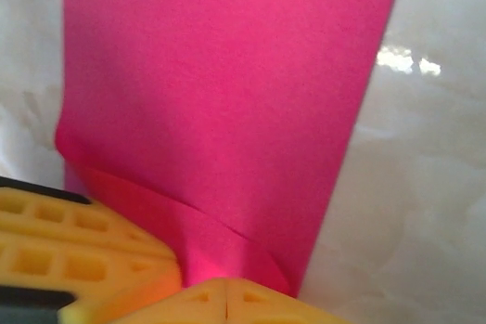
1. For this frame, decide whether the end effector is aligned with the sheet near 226,71 to within 0.9 in.
A) No
B) Yes
A
